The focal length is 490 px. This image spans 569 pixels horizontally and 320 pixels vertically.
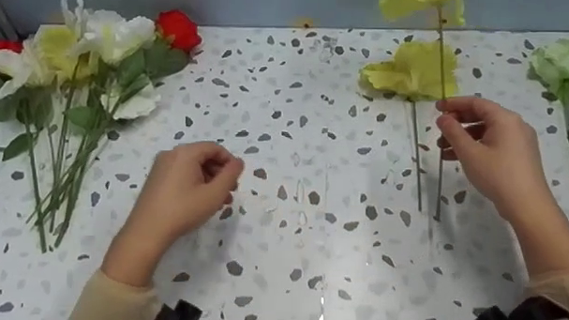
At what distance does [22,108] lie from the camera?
0.71 meters

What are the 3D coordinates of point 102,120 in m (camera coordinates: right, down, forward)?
(-0.260, -0.056, 0.689)

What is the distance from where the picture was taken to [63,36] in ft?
2.27

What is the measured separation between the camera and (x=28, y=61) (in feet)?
2.28

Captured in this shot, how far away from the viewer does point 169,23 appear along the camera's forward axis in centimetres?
71.9

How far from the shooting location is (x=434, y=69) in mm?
694

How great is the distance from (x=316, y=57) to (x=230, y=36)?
0.15 metres

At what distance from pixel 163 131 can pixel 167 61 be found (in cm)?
10.9

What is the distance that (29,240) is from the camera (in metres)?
0.62

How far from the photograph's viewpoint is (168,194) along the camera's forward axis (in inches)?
18.51

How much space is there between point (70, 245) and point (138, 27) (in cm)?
30.4

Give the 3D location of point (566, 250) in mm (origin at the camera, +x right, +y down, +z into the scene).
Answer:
(236, 74, 439)

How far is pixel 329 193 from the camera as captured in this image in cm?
63.4

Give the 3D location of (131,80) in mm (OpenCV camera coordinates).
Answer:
(-218, -112, 683)

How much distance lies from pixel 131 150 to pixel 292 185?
23.2 cm

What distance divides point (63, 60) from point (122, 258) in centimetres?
41.0

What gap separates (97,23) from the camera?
66.1 centimetres
